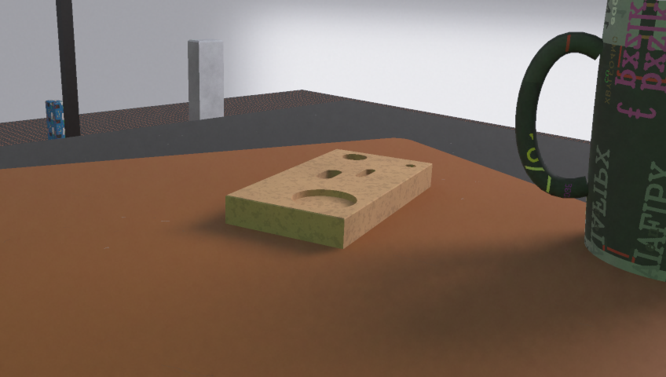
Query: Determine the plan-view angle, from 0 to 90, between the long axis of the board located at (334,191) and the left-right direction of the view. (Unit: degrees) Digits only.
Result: 63
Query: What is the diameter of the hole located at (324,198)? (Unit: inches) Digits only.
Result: 1.3
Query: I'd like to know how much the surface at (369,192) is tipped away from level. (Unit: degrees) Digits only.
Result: 0
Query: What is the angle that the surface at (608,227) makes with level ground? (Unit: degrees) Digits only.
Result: 85
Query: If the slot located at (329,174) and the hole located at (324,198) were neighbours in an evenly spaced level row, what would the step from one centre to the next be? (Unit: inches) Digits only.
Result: 1.9
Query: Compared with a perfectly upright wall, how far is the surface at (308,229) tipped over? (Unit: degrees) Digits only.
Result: 0
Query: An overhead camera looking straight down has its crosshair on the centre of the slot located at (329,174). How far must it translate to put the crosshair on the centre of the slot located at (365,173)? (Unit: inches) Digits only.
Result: 0.9
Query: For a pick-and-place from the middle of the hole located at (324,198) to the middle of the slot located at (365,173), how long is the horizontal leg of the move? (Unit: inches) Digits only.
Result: 2.3
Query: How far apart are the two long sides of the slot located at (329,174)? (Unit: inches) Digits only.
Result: 0.4
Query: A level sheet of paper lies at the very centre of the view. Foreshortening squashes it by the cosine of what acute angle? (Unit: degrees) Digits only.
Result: 74
